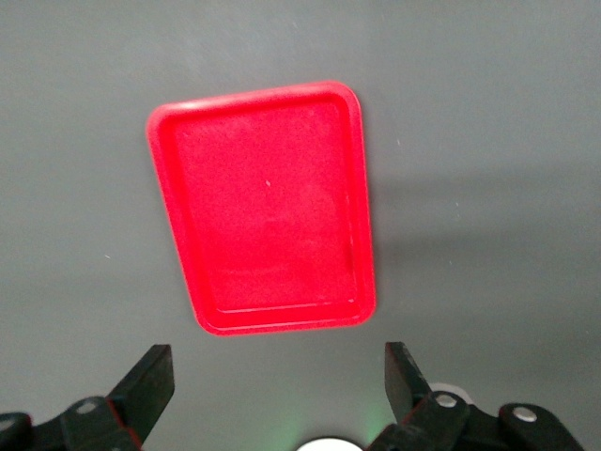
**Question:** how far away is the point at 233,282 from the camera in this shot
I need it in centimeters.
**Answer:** 54.7 cm

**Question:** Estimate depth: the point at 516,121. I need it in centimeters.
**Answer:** 45.0 cm

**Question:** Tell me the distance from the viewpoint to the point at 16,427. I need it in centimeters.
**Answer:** 9.6 cm

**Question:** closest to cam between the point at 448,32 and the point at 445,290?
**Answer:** The point at 448,32

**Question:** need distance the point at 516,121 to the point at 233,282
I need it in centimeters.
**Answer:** 43.9 cm

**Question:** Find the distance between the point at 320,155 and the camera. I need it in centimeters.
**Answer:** 47.7 cm

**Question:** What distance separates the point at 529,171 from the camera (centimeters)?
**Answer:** 47.0 cm

